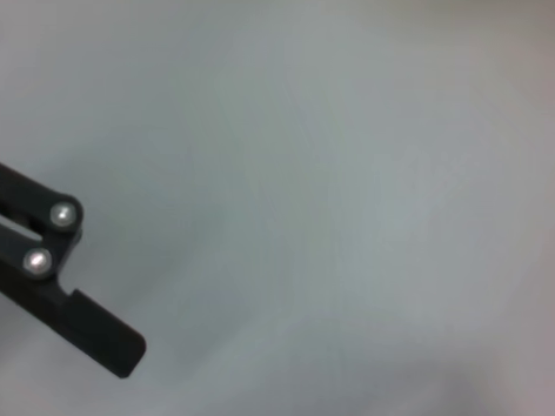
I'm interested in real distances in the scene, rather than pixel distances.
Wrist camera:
What distance separates the spot at 223,227 from the spot at 251,354?

approx. 3.9 cm

Please tell me the depth of the spot at 223,227 as seen from the camera.

approx. 21.9 cm

Depth reading at the spot at 71,360?

approx. 20.9 cm

does the spot at 251,354 exceed 10 cm in distance from the camera
True or false?

true

Depth reading at the spot at 263,317?

approx. 21.1 cm

What's the distance to the spot at 363,359 from the camera position?

approx. 20.8 cm

Not the pixel distance, the real one: how far is the spot at 363,359 from the spot at 9,400?

approx. 10.4 cm

